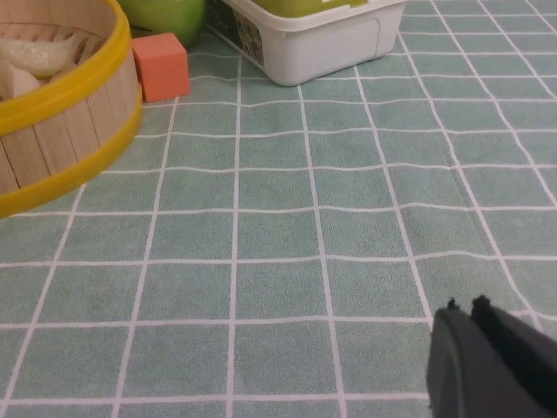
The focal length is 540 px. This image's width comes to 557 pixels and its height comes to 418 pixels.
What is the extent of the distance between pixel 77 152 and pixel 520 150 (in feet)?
0.930

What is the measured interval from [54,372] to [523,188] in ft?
0.922

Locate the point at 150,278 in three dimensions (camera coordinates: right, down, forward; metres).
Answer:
(-0.067, 0.036, 0.279)

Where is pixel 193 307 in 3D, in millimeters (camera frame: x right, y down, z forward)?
(-42, 49, 265)

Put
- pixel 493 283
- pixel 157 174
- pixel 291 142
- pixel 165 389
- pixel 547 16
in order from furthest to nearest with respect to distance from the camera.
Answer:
pixel 547 16, pixel 291 142, pixel 157 174, pixel 493 283, pixel 165 389

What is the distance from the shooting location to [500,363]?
0.091 metres

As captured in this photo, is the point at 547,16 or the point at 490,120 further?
the point at 547,16

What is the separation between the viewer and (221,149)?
1.187 ft

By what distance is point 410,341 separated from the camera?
25.3 cm

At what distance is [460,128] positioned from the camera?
382mm

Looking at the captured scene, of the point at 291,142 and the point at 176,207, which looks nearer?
the point at 176,207

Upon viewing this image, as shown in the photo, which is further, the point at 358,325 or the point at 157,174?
the point at 157,174

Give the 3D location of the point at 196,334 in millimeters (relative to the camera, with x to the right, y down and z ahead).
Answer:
(-39, 60, 253)

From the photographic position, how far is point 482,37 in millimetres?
487

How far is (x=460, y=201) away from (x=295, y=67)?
16.4 centimetres

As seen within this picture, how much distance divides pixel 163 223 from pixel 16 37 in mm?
235

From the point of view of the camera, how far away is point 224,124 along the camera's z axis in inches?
15.17

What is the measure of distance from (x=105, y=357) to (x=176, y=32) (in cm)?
27.9

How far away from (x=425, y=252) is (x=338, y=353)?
8.2 centimetres

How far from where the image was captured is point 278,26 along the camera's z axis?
381 millimetres

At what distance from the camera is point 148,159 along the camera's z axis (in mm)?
354

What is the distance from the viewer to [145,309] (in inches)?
10.40

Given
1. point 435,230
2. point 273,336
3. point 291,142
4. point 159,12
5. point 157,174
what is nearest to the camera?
point 273,336
